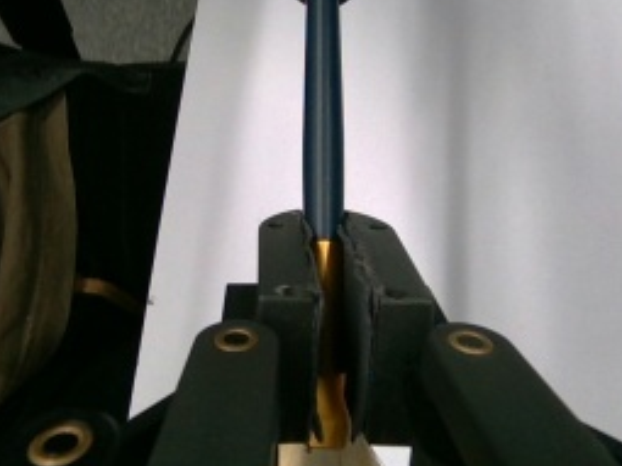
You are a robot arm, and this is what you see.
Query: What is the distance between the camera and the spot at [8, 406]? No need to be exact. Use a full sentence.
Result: The spot at [8, 406] appears at a camera distance of 301 mm.
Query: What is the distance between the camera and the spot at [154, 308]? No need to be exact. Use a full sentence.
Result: The spot at [154, 308] appears at a camera distance of 223 mm.
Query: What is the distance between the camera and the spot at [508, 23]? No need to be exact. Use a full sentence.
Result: The spot at [508, 23] appears at a camera distance of 257 mm.
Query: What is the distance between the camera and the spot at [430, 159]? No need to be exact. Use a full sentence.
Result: The spot at [430, 159] appears at a camera distance of 238 mm.
